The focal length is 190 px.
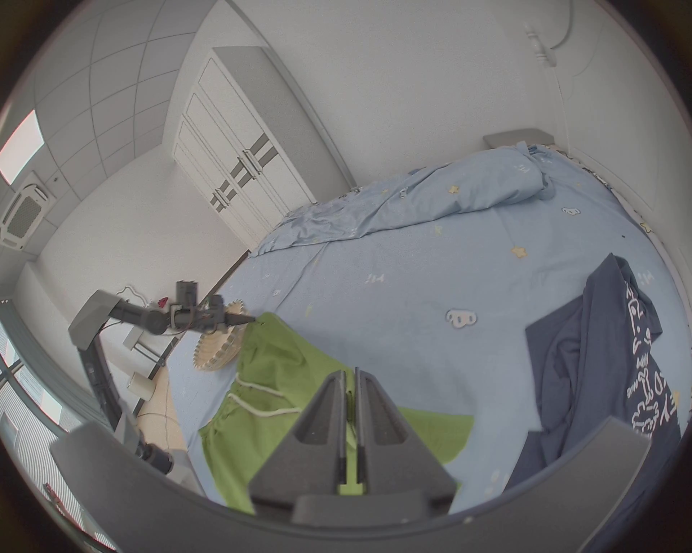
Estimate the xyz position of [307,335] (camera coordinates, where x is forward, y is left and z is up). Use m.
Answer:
(0.433, 0.090, -0.140)

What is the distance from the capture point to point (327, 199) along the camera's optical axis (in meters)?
1.42

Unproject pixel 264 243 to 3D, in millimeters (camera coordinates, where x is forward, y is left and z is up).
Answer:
(1205, 552, 232)

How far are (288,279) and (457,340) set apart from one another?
602mm

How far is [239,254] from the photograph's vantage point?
10.597ft

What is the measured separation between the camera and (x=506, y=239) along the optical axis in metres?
0.33

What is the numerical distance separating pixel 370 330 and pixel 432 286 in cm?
15.4

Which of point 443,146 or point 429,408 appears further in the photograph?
point 443,146

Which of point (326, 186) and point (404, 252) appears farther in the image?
point (326, 186)

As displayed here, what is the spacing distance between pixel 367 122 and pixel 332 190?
2.012 feet

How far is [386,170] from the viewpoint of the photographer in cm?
141.9

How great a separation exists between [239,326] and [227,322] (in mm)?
59

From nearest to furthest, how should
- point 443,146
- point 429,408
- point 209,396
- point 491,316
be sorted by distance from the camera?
point 429,408, point 491,316, point 209,396, point 443,146

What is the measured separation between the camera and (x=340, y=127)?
127.8cm

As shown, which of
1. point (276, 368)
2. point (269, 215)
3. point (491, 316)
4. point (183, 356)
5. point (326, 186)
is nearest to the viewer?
point (491, 316)

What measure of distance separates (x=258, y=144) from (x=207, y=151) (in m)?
0.72

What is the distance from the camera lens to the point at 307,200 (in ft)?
4.53

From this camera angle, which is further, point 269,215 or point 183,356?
point 269,215

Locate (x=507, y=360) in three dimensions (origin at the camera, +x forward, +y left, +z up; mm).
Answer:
(194, -228, -117)

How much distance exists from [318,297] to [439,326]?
13.04 inches

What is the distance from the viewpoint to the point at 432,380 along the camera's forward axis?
0.24 metres

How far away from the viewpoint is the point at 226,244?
9.927 ft

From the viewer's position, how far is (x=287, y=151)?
1.13 metres
